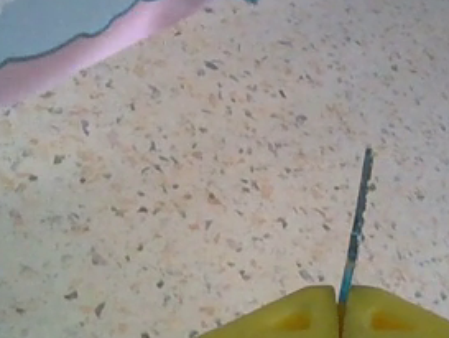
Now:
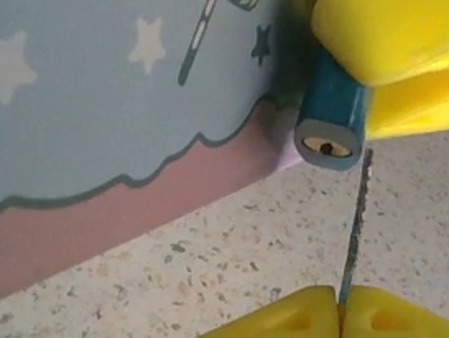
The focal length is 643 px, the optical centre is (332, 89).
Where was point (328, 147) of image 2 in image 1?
moved
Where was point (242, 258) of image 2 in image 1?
[272, 84]
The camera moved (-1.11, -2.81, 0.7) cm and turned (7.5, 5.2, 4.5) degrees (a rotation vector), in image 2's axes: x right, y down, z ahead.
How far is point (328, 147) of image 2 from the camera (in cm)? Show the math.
In image 1: it moved, so can't triangulate
Depth ≈ 10.2 cm
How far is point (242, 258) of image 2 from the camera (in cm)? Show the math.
In image 1: (272, 84)
Lens distortion: small
With the camera's turn undone = (272, 84) rotated by (-7.5, -5.2, -4.5) degrees = (215, 176)
Shift in y = 176 - 258 = -82 px
Pixels from centre = 176 - 89 = 87 px
Depth = (focal length × move down - pixels from centre × move ahead) / shift = (643 × (-2.81) - 87 × 0.7) / (-82) = (-1806.83 - 60.9) / (-82) = -1867.73 / (-82) = 22.8 cm
